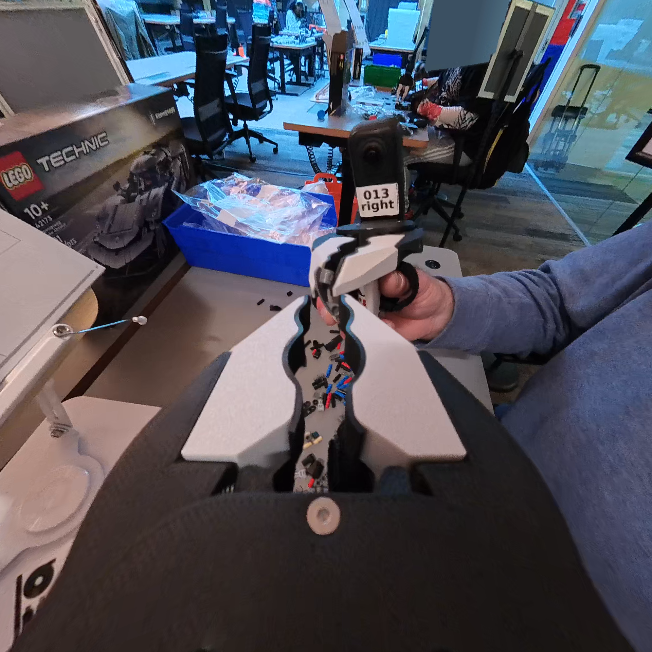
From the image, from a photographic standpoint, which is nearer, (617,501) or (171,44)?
(617,501)

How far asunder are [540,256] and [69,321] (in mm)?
2642

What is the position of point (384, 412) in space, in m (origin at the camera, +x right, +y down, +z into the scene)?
(0.016, 0.023, 0.073)

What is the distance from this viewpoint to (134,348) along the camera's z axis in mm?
438

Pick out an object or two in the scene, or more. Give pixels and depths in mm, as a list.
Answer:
- blue bin (247, 254): 516 mm
- grey table (211, 335): 463 mm
- lego box (88, 197): 385 mm

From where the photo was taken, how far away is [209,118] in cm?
201.1

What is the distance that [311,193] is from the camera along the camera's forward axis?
23.89 inches

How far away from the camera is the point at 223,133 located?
7.424 ft

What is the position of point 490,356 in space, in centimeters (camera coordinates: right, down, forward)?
(81.9, 15.1, 135.9)

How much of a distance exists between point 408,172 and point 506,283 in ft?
6.02

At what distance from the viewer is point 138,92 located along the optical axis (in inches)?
18.44

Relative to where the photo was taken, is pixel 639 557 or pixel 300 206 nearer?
pixel 639 557

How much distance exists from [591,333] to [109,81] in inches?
38.28

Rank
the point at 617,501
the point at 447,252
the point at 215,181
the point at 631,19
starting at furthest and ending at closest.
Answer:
the point at 631,19
the point at 447,252
the point at 215,181
the point at 617,501

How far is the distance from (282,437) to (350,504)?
0.02 m

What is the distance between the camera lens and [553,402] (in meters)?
0.32

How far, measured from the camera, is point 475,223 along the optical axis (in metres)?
2.36

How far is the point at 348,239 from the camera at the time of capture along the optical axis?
220 mm
